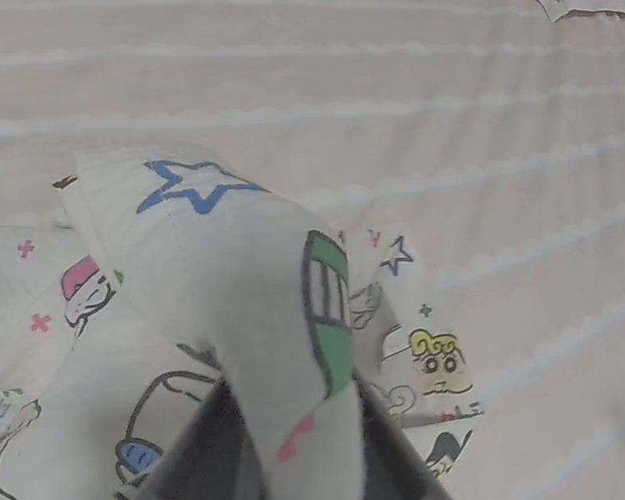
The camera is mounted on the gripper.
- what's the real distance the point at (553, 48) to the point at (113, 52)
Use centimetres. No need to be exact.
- Approximately 53 centimeters.
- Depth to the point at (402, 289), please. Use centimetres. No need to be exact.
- Approximately 27 centimeters.
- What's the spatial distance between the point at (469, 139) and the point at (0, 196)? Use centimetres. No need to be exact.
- Approximately 38 centimeters.
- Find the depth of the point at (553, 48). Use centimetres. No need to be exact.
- Approximately 47 centimeters.
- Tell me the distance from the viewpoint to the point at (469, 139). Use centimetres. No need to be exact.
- Approximately 36 centimeters.
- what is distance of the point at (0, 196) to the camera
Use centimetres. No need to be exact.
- Approximately 24 centimeters.
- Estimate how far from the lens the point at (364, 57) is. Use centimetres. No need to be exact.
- Approximately 37 centimeters.
